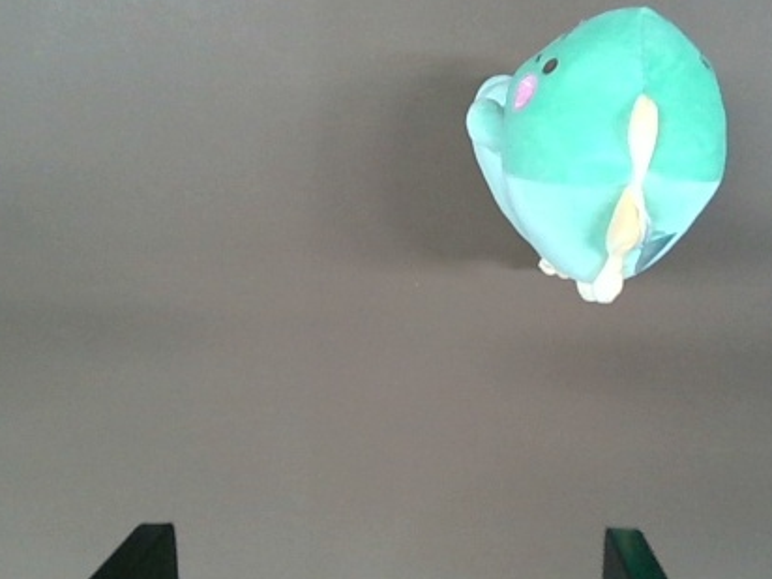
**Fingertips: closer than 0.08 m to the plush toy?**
no

